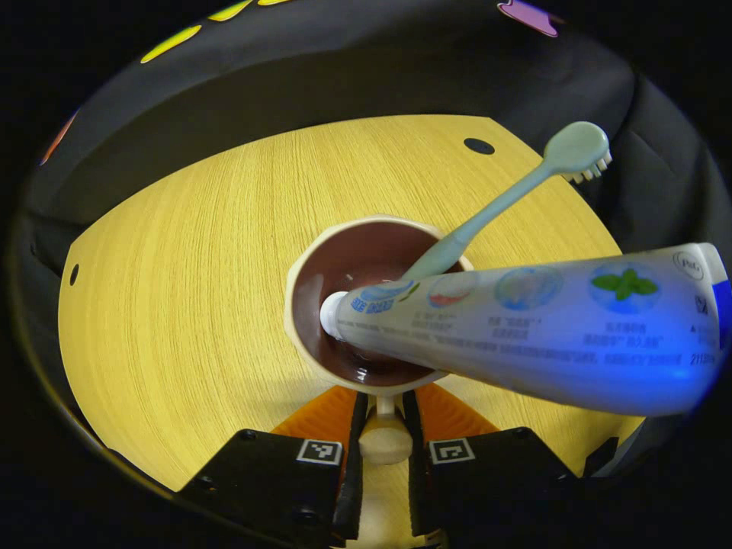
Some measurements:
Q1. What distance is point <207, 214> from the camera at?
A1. Approx. 9.0 in

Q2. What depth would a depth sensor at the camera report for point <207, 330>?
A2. Approx. 7.2 in

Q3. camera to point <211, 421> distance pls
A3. Approx. 5.9 in

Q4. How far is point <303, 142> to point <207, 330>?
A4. Approx. 10.8 in

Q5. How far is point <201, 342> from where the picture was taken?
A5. Approx. 7.1 in

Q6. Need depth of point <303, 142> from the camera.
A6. Approx. 10.6 in

